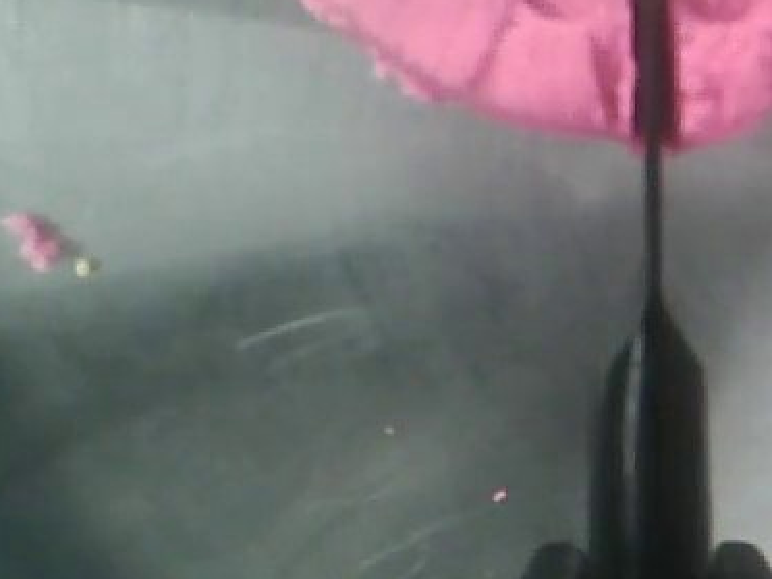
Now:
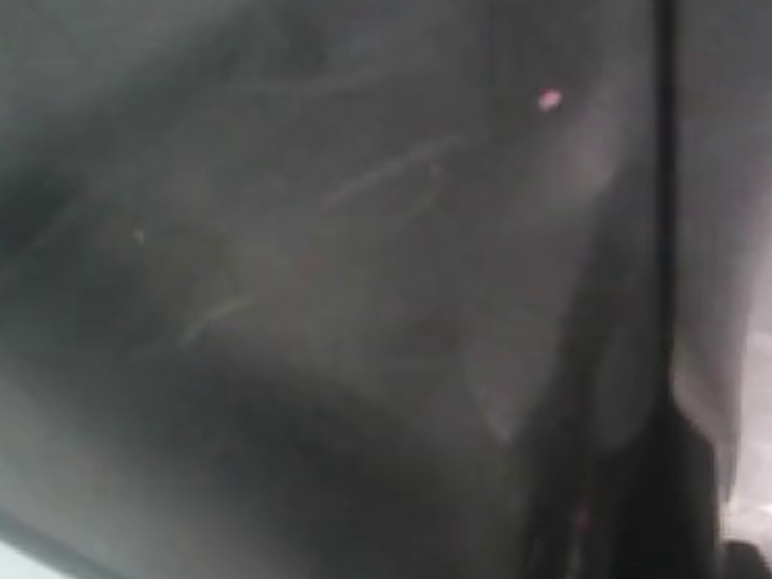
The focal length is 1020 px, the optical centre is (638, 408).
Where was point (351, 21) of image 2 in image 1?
[369, 461]
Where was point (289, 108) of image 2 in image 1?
[327, 516]
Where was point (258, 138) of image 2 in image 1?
[306, 536]
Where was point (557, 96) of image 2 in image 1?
[502, 492]
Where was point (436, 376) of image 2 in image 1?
out of view
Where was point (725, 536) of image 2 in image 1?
out of view
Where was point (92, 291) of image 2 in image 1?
out of view
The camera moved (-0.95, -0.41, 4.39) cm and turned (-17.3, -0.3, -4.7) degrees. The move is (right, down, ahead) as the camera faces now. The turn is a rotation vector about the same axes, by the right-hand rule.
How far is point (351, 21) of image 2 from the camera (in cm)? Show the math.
In image 1: (369, 461)
Lens distortion: small
With the camera's turn undone = (369, 461) rotated by (17.3, 0.3, 4.7) degrees = (375, 125)
Parallax in y = 125 − 21 = 104 px
Pixels from centre = 125 − 408 = -283 px
Depth = (focal length × move down − pixels from centre × move ahead) / parallax = (1020 × (-0.41) − (-283) × 4.39) / 104 = (-418.2 − (-1242.37)) / 104 = 824.17 / 104 = 7.9 cm
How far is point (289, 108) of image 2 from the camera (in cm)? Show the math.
In image 1: (327, 516)
Lens distortion: small
With the camera's turn undone = (327, 516) rotated by (17.3, 0.3, 4.7) degrees = (332, 179)
Parallax in y = 179 − 108 = 71 px
Pixels from centre = 179 − 408 = -229 px
Depth = (focal length × move down − pixels from centre × move ahead) / parallax = (1020 × (-0.41) − (-229) × 4.39) / 71 = (-418.2 − (-1005.31)) / 71 = 587.11 / 71 = 8.3 cm
